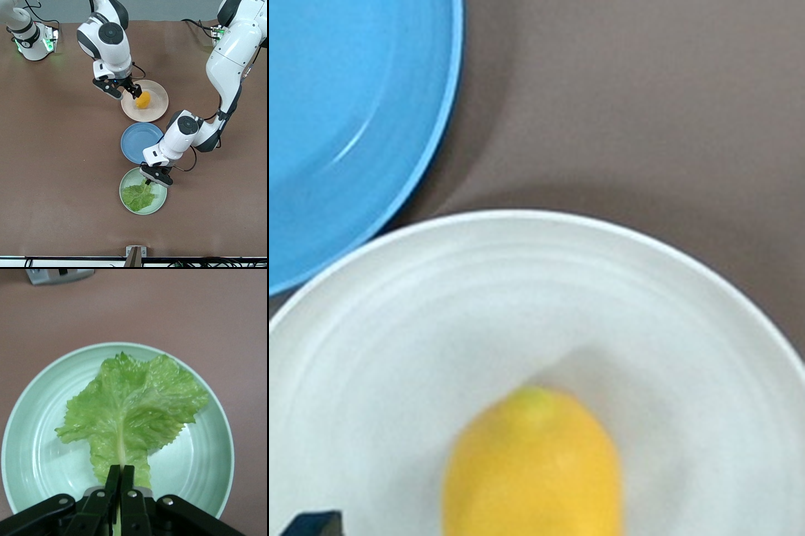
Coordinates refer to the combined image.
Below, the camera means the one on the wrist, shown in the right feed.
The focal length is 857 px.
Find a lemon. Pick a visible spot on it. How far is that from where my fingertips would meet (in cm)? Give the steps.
Where the fingertips would meet: pixel (597, 523), depth ≈ 16.4 cm
Lemon: pixel (530, 514), depth ≈ 25.7 cm
Forward = object depth - fingertip depth = 25.7 - 16.4 = 9.3 cm
Right of the fingertips ≈ -2.7 cm
Down from the fingertips ≈ 3.2 cm
Total distance = √(forward² + right² + down²) = √(9.3² + (-2.7)² + 3.2²) = 10.2 cm
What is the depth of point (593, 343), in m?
0.30
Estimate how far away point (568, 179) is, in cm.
30.3
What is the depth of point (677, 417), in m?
0.30
